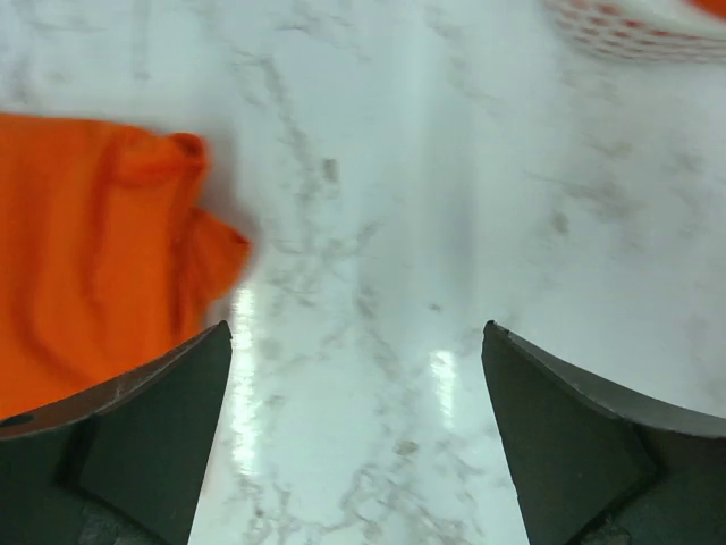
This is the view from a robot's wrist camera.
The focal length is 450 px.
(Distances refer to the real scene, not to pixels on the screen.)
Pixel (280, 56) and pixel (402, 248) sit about 0.126 meters from each other.
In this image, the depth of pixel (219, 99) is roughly 0.248 meters.
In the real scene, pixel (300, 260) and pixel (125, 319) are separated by 0.095 meters, point to point.
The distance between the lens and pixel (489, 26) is 0.235 meters.
